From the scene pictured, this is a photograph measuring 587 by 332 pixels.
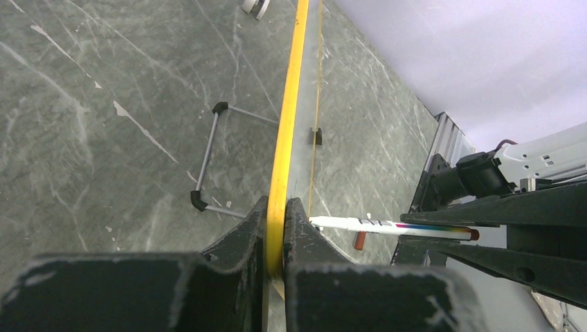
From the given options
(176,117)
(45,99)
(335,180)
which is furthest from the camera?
(335,180)

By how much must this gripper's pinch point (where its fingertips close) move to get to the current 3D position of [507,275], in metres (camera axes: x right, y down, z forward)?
(0.131, 0.045, 0.022)

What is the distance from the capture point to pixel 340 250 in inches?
17.16

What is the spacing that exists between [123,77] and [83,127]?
0.268 feet

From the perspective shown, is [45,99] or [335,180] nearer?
[45,99]

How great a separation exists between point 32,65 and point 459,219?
419 mm

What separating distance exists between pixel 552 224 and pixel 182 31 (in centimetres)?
46.6

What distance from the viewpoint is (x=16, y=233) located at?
0.249 m

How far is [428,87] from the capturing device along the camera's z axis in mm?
805

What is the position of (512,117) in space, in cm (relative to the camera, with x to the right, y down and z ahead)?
(55.4, -12.8, 74.4)

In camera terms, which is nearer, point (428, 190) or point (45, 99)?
point (45, 99)

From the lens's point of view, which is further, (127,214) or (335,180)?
(335,180)

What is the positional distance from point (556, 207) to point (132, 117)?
1.254ft

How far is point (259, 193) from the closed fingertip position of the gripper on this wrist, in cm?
25.3

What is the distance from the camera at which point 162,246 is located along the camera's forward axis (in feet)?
1.009

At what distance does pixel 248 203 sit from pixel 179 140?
116 mm

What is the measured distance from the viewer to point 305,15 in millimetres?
160

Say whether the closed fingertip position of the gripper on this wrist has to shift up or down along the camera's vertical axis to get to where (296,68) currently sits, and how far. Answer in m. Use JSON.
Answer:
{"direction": "up", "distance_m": 0.064}

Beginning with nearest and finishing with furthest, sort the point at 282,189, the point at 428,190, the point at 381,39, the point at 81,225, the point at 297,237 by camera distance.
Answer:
1. the point at 297,237
2. the point at 282,189
3. the point at 81,225
4. the point at 428,190
5. the point at 381,39

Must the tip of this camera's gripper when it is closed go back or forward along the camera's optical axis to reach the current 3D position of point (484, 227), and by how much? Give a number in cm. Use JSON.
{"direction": "forward", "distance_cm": 6.4}

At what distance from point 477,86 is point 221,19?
63.6cm

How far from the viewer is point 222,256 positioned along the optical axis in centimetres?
7.6

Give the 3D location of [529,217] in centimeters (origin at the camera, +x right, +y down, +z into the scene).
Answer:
(13.4, 2.8, 16.6)

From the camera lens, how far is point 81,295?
0.030 metres

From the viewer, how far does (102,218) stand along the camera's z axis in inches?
11.32

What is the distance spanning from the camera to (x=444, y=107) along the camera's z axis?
815 mm

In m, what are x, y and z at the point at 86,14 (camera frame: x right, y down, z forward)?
(-0.251, -0.187, 0.360)
